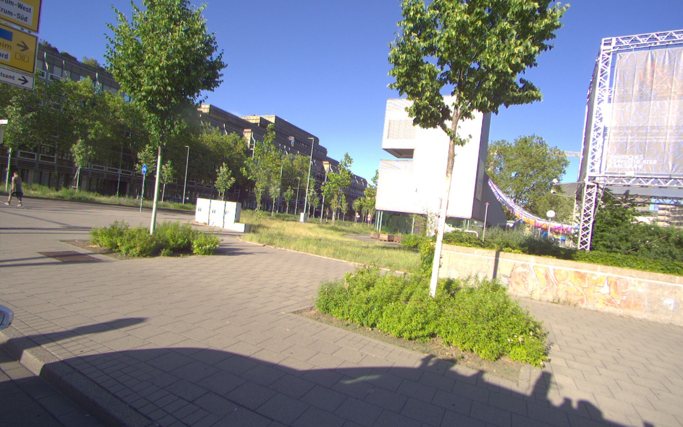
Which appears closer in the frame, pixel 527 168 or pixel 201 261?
pixel 201 261

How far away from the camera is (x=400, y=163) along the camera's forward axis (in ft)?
115

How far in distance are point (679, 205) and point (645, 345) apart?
14.6 m

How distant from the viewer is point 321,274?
26.0 feet

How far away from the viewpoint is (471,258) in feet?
28.2

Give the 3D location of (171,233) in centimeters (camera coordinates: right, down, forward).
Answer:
(-412, 24, 842)

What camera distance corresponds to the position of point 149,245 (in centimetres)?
767

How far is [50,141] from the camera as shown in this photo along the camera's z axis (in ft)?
158

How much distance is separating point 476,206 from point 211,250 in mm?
28858

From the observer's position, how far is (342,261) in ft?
33.9

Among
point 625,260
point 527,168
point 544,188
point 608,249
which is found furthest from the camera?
point 527,168

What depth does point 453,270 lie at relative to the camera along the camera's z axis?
8801mm

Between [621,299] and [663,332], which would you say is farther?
[621,299]

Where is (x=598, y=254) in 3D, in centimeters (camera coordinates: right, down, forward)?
(863, 101, 1184)

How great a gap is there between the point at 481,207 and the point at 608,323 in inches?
1211

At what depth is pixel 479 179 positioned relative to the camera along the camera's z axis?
107 feet

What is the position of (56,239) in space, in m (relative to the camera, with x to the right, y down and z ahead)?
(-7.05, 0.39, 8.62)

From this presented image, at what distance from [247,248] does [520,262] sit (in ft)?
24.9

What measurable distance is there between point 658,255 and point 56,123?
202 feet

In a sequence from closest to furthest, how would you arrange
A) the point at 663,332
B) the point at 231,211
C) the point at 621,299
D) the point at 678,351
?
the point at 678,351 → the point at 663,332 → the point at 621,299 → the point at 231,211

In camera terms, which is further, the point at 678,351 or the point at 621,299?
the point at 621,299

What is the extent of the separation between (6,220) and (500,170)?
275 feet

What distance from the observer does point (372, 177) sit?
158 ft
